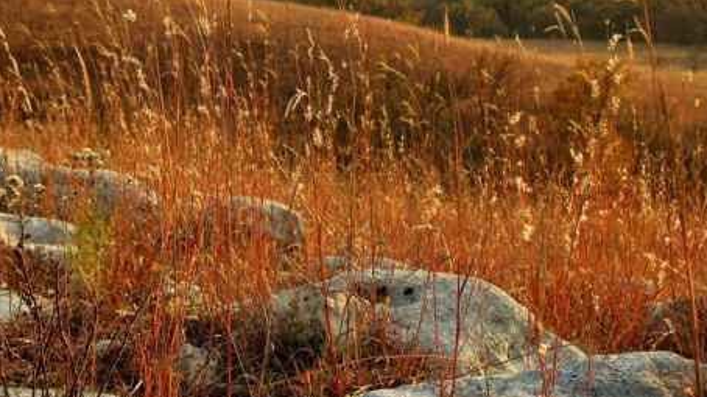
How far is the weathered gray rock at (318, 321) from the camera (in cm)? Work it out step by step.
Endpoints: (269, 307), (364, 328)
True size ~ 29.8 cm
Size in pixels = sqrt((364 - 269)**2 + (328 - 307)**2) = 97 px
Focal length ~ 970 px
Depth = focal length * true size / size in pixels = 970 * 29.8 / 97 = 298.0 cm
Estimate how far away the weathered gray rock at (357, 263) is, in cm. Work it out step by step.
Endpoints: (322, 264), (404, 264)
True size ~ 29.6 cm
Size in pixels = 404 - 322 = 82 px
Depth = focal length * true size / size in pixels = 970 * 29.6 / 82 = 350.1 cm
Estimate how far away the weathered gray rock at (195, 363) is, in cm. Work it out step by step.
Endpoints: (176, 364), (218, 364)
True size ~ 12.1 cm
Size in pixels = 218 - 176 = 42 px
Depth = focal length * true size / size in pixels = 970 * 12.1 / 42 = 279.5 cm
